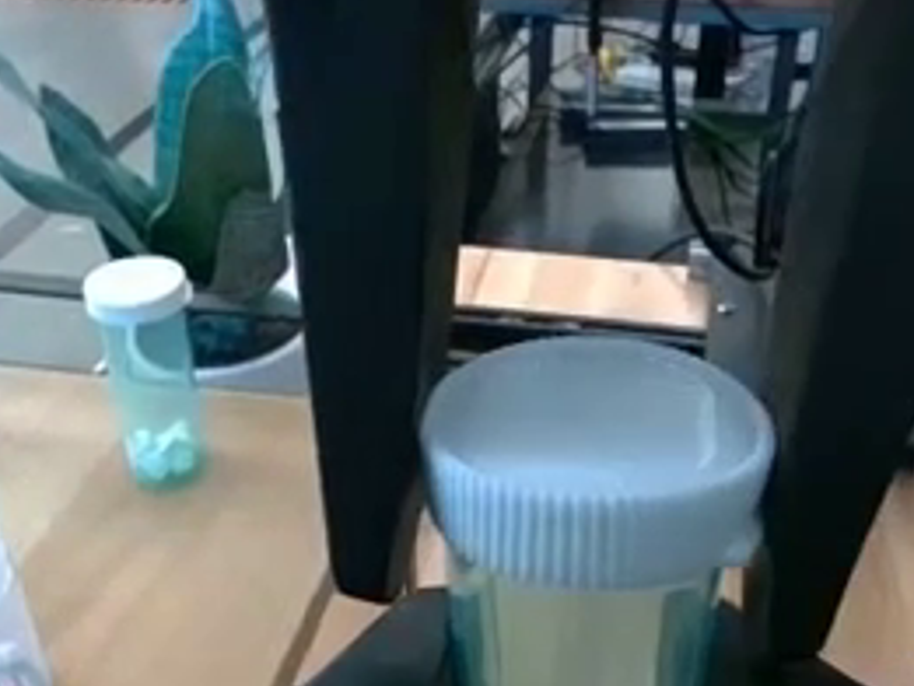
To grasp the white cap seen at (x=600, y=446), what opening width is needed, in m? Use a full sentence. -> The white cap seen at (x=600, y=446) measures 0.026 m across.
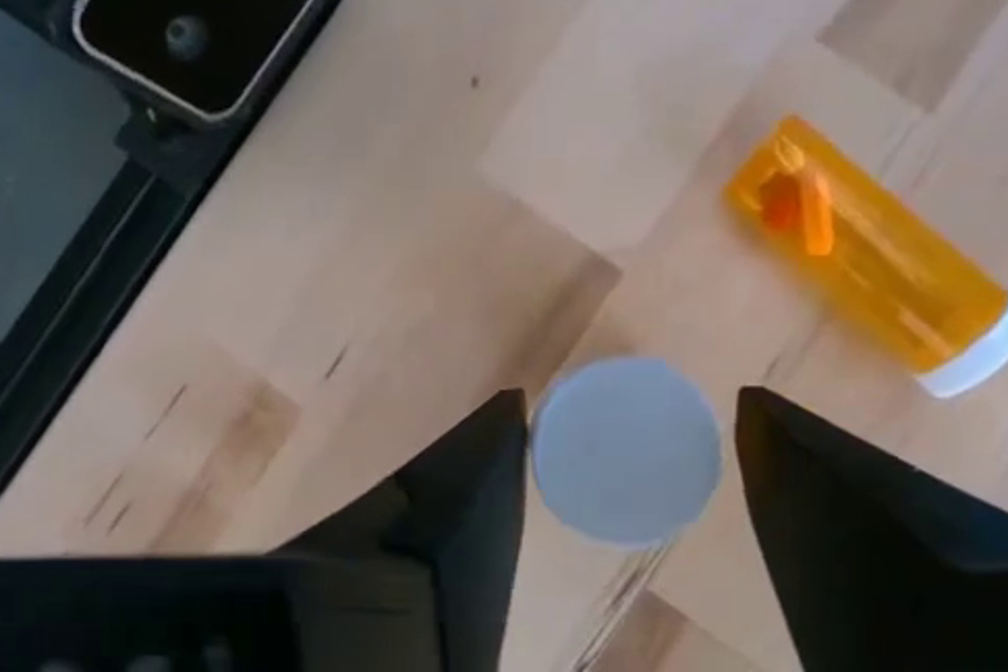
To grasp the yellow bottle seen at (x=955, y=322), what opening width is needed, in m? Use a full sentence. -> The yellow bottle seen at (x=955, y=322) measures 0.024 m across.
